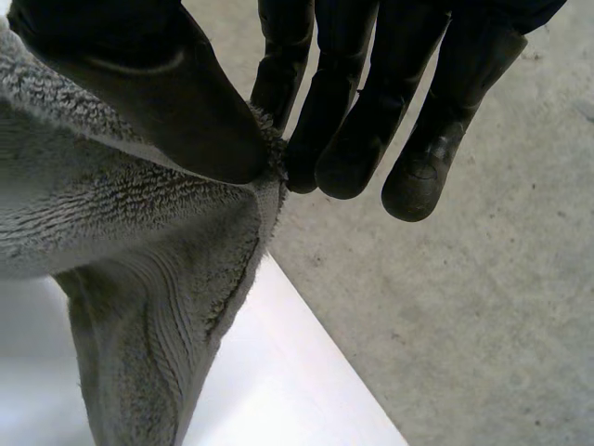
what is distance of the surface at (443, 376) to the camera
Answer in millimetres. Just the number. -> 643
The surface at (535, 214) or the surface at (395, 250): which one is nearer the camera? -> surface at (535, 214)
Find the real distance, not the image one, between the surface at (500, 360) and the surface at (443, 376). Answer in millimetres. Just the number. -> 99
